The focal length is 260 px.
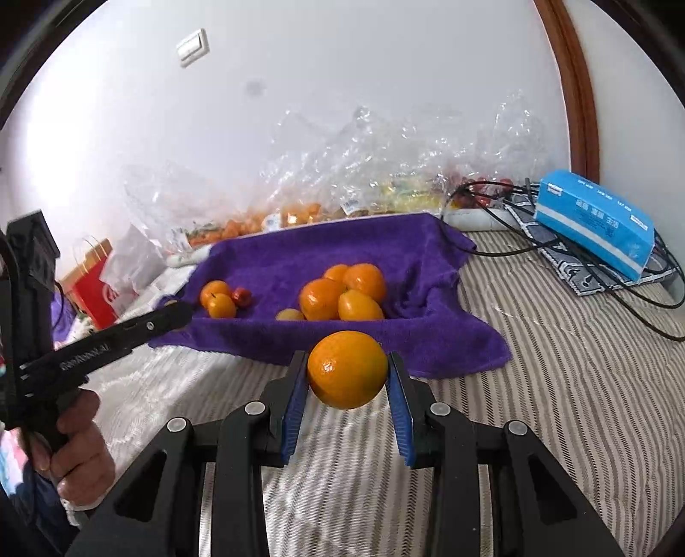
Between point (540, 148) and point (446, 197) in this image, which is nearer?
point (446, 197)

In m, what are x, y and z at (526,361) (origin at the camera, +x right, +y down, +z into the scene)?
(0.131, 0.051, 0.155)

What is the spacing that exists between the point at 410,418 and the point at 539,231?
0.298 m

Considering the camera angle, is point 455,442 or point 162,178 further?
point 162,178

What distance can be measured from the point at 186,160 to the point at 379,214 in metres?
0.518

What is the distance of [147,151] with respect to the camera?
49.5 centimetres

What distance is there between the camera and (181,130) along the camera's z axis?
0.461 m

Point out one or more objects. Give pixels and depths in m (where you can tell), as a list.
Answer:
- blue tissue pack [595, 220]
- tray [428, 256]: 0.239 m
- red paper bag [92, 287]
- orange [348, 369]: 0.099 m

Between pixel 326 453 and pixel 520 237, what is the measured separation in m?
0.337

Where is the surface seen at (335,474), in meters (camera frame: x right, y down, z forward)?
(-0.007, 0.107, 0.128)

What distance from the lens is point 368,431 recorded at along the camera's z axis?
5.87 inches

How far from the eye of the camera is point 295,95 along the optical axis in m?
0.407

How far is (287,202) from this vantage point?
0.468 m

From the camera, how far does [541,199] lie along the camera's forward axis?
0.230 metres

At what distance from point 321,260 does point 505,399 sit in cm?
27.2

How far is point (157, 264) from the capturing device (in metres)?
0.584

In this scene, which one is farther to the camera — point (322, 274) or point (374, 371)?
point (322, 274)

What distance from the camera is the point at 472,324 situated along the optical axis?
16.6cm
